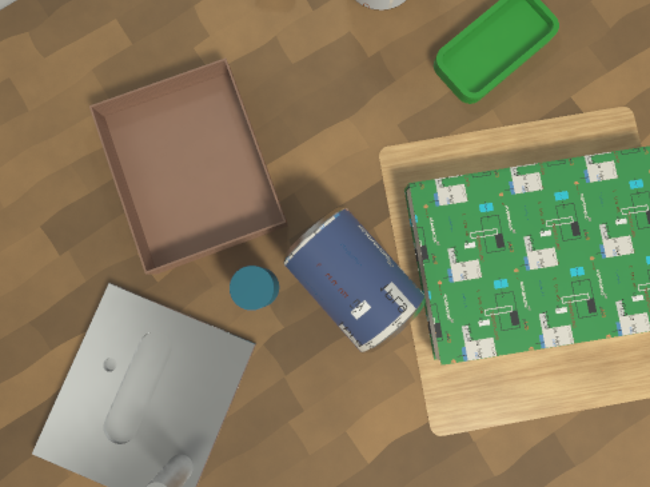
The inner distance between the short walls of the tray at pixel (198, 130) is 163mm.
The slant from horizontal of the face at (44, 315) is 0°.
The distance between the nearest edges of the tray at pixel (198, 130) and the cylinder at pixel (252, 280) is 27mm.
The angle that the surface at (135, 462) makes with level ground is 0°.
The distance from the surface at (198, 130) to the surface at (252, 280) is 167mm.
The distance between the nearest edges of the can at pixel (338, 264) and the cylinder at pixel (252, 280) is 15mm.
